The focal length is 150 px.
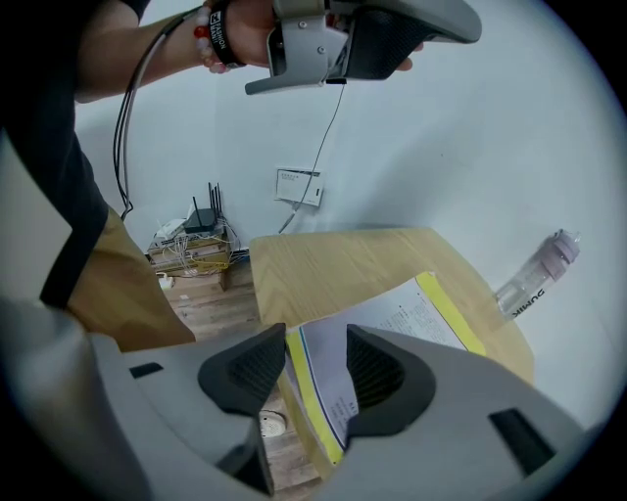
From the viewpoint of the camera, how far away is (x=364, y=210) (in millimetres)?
802

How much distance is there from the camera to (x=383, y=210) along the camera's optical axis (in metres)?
0.687

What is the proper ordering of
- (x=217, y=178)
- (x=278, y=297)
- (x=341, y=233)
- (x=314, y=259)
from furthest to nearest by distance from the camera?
(x=217, y=178) → (x=341, y=233) → (x=314, y=259) → (x=278, y=297)

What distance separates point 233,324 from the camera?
0.777 metres

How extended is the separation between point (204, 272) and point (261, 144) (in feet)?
2.874

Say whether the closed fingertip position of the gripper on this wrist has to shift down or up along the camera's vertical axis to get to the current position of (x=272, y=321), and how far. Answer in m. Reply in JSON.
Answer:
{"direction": "down", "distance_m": 0.023}

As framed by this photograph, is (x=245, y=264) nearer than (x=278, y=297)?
No

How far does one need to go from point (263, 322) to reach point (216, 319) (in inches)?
35.67

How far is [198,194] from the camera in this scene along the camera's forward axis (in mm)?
775

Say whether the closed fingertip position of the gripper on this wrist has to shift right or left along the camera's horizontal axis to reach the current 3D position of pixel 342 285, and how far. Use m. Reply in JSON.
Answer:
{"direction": "right", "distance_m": 0.046}

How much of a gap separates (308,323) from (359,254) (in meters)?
0.162

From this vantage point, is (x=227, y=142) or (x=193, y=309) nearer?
(x=227, y=142)

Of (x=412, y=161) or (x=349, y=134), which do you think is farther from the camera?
(x=349, y=134)

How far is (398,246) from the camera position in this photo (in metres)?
0.316

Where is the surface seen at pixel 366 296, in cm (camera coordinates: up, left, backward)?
(-6.5, -7.3, -19.4)

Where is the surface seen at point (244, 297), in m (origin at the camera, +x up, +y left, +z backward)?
(-0.325, 0.474, -0.922)

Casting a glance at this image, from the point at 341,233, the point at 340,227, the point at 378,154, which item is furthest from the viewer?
the point at 340,227

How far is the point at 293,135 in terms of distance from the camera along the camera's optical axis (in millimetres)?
727

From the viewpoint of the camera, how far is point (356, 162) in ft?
2.595

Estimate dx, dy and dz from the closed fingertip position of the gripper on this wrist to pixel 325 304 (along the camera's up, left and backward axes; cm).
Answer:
(-1.4, -2.1, -6.7)

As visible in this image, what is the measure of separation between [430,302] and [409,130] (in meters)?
0.685

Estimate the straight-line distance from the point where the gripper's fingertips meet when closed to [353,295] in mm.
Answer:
105

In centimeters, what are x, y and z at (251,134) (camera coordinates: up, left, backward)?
(64.5, 35.2, -66.5)

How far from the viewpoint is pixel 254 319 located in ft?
2.739

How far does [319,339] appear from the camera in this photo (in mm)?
130

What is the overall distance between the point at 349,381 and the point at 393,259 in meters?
0.231

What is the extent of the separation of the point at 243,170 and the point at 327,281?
89.9 cm
